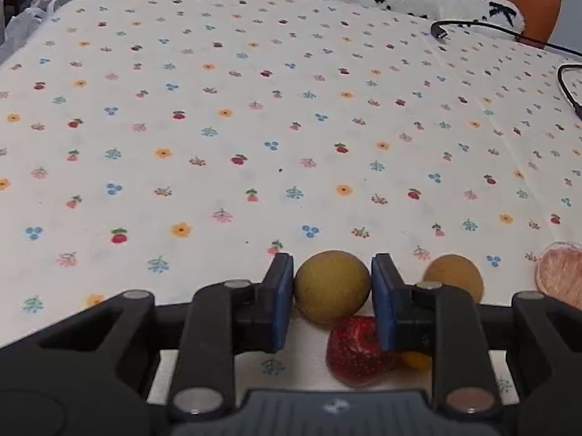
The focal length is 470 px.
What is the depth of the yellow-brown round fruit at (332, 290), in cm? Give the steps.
Real span ≈ 2.4 cm
Opposite edges: (317, 254), (344, 318)
Apparent span = √((344 - 317)² + (318 - 254)²) = 69 px
Depth = focal length × real span / apparent span = 470 × 2.4 / 69 = 16.3 cm
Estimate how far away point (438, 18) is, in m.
0.71
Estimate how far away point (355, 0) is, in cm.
69.1
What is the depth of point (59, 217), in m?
0.17
